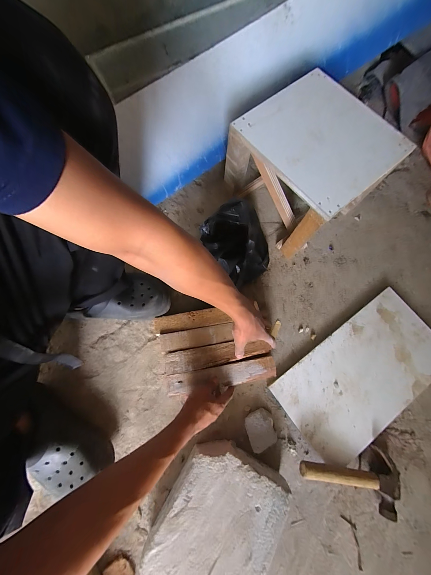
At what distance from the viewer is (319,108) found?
0.467 meters

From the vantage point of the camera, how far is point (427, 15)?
63.0 centimetres

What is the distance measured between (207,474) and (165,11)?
0.938 m

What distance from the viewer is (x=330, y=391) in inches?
19.78

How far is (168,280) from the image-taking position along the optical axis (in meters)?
0.263

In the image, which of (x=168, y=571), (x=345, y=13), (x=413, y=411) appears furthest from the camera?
(x=345, y=13)

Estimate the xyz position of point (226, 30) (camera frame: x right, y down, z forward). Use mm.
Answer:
(27, -614, 514)

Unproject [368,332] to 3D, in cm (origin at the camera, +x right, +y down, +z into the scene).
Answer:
(38.6, 11.3, 54.3)

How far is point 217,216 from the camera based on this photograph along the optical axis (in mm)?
471

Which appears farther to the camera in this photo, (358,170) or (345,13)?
(345,13)

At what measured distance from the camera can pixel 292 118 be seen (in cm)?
45.7

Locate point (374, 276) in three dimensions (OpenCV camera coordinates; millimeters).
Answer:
(446, -32, 602)

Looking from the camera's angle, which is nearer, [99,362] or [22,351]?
[22,351]

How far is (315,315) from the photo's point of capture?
56.6cm

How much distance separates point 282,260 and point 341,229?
210 millimetres

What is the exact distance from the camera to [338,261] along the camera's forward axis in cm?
61.0

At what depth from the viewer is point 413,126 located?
754 mm

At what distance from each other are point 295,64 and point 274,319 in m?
0.771

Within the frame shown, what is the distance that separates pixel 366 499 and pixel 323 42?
1.188 m

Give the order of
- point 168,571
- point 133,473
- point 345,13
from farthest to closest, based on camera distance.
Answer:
point 345,13 → point 168,571 → point 133,473

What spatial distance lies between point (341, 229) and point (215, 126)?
469mm

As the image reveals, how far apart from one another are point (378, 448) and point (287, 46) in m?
1.052

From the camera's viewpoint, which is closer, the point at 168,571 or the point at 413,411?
the point at 168,571
